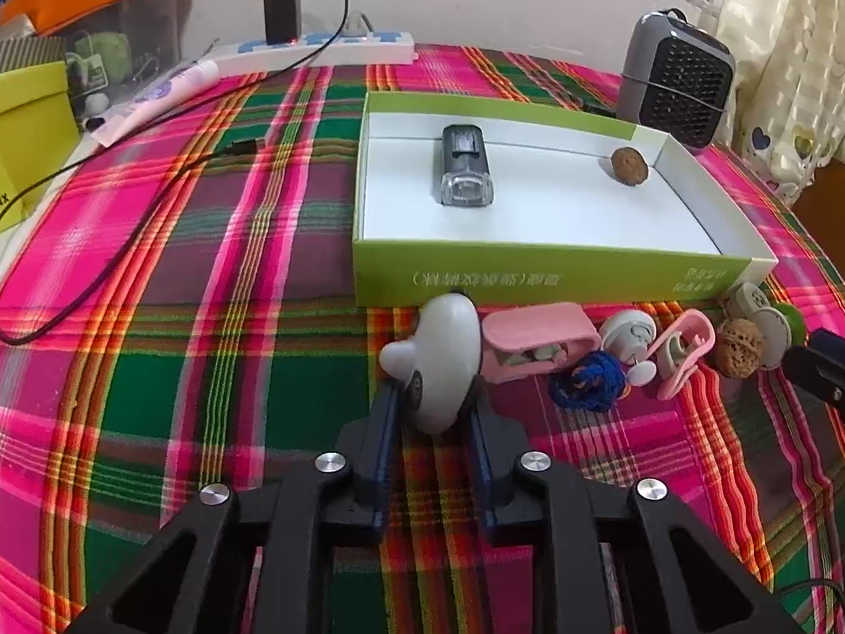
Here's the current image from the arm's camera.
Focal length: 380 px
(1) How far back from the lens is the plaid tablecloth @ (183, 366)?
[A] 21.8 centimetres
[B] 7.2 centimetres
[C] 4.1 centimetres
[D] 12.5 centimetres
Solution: [D] 12.5 centimetres
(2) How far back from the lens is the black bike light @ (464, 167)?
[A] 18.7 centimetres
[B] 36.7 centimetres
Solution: [A] 18.7 centimetres
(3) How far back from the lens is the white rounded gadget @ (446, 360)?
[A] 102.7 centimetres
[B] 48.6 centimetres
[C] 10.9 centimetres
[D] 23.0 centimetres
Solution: [C] 10.9 centimetres
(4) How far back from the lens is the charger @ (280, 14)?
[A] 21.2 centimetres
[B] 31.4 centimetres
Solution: [B] 31.4 centimetres
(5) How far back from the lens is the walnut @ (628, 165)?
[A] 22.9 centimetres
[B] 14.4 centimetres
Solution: [A] 22.9 centimetres
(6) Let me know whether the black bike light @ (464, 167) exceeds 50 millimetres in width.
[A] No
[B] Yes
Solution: [A] No
